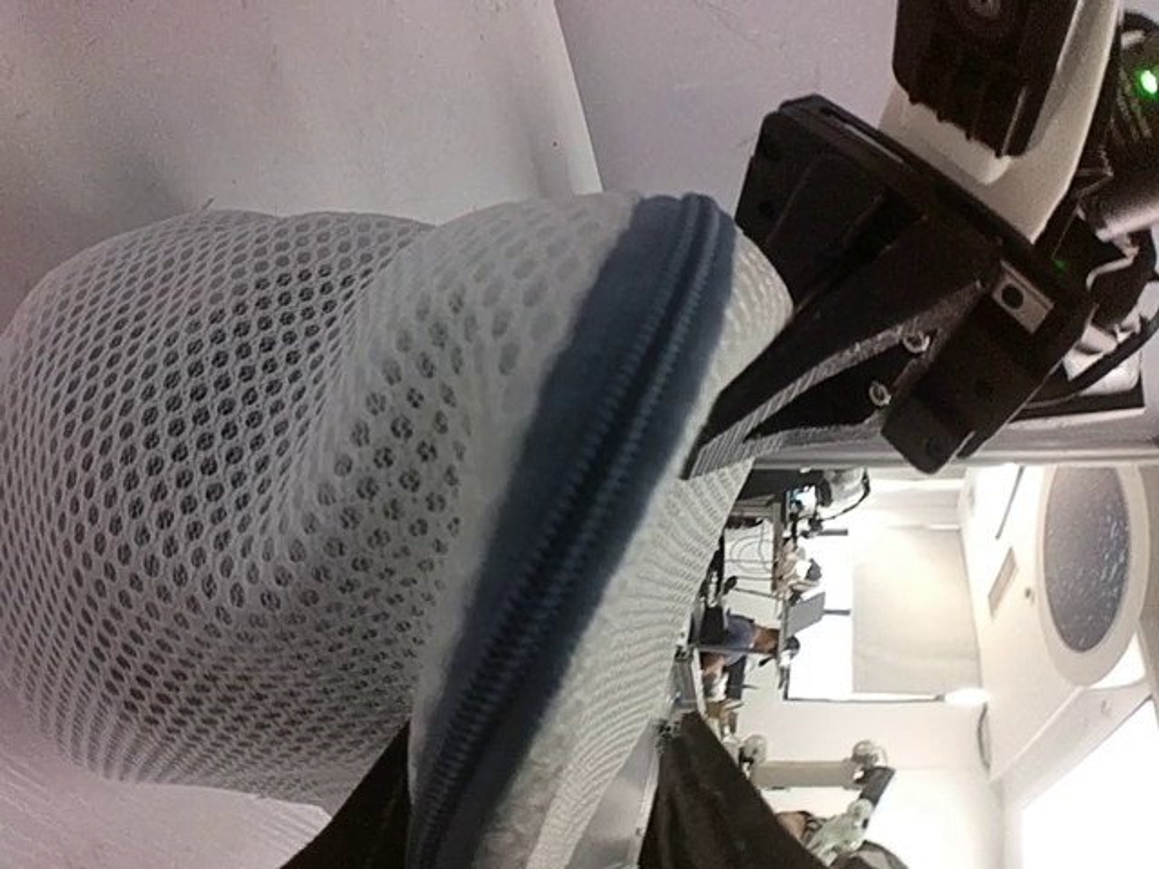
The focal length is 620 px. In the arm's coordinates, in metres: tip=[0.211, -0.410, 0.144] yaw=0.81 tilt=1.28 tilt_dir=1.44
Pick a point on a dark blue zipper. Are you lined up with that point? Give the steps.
Dark blue zipper: pixel (580, 473)
Where the gripper would land if it went straight down: (120, 633)
Gap right in the picture ≈ -0.034 m (measured parallel to the ground, though from here the point appears right of the landing spot)
Gap up in the picture ≈ 0.043 m
Picture right, in the arm's axes = (cos(yaw), sin(yaw)) = (cos(0.81), sin(0.81)) = (0.689, 0.724)
Picture up, in the arm's axes = (-sin(yaw), cos(yaw)) = (-0.724, 0.689)
Move = gap right × picture right + gap up × picture up = -0.034 × (0.689, 0.724) + 0.043 × (-0.724, 0.689) = (-0.055, 0.005) m
Target = tip + move = (0.211, -0.410) + (-0.055, 0.005) = (0.156, -0.405) m
Length of the move = √((-0.055)² + 0.005²) = 0.055 m
Lined up (within 0.02 m)? 0.055 ≥ 0.02, so no
